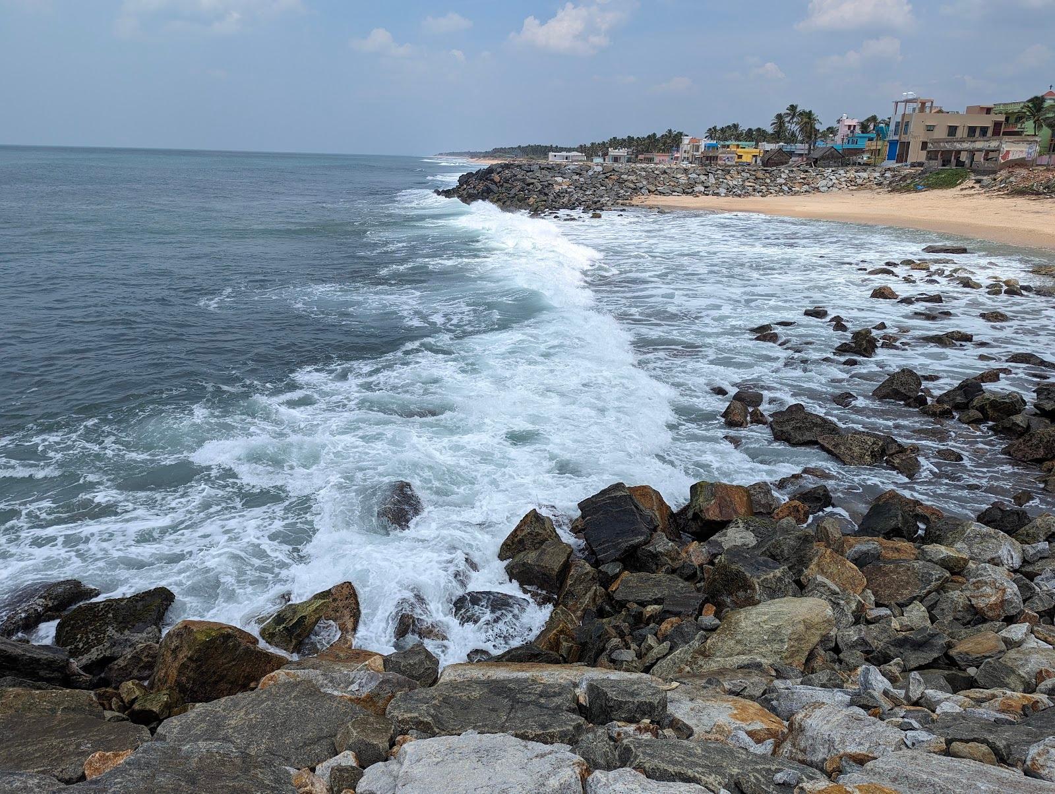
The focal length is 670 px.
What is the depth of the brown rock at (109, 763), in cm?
491.4
